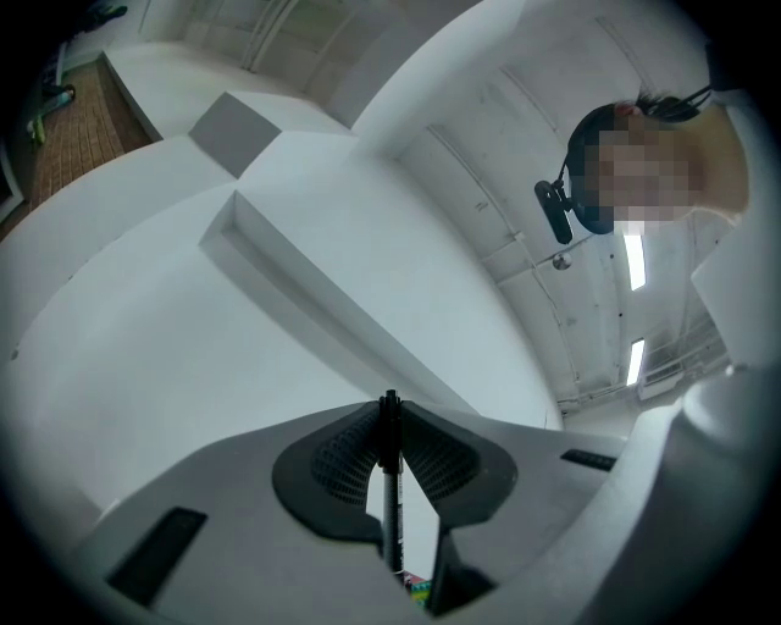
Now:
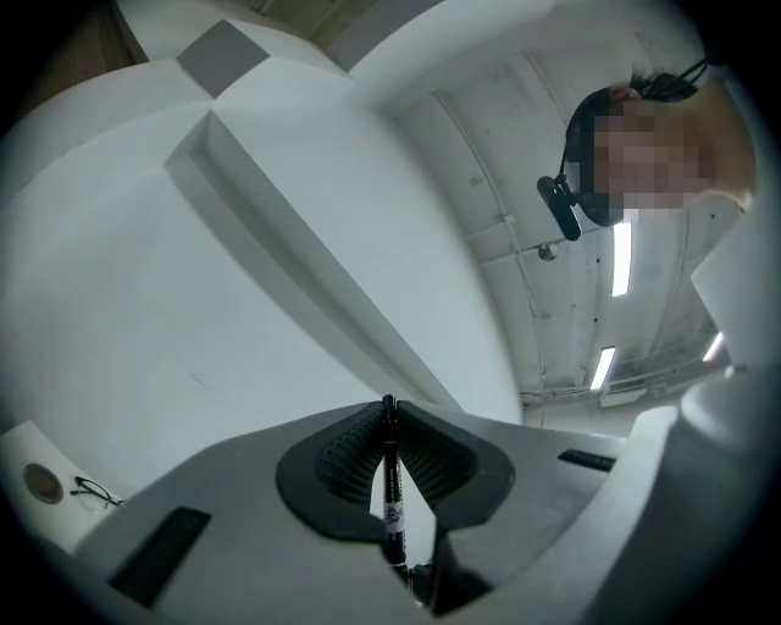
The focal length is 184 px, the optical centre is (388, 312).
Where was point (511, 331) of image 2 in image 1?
[539, 343]
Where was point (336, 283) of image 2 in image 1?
[377, 340]
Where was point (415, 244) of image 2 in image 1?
[438, 286]
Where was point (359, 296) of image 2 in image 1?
[399, 349]
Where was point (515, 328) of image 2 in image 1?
[542, 340]
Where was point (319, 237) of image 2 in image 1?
[360, 306]
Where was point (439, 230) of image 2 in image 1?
[456, 262]
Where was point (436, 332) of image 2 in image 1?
[468, 366]
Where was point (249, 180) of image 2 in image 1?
[287, 257]
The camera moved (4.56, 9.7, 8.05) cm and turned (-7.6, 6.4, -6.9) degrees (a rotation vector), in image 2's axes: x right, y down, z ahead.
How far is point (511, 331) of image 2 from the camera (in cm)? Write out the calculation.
Match in image 1: (539, 343)
Lens distortion: too large to triangulate
Depth ≈ 249.2 cm
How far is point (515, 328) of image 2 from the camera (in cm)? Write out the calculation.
Match in image 1: (542, 340)
Lens distortion: too large to triangulate
Depth ≈ 242.9 cm
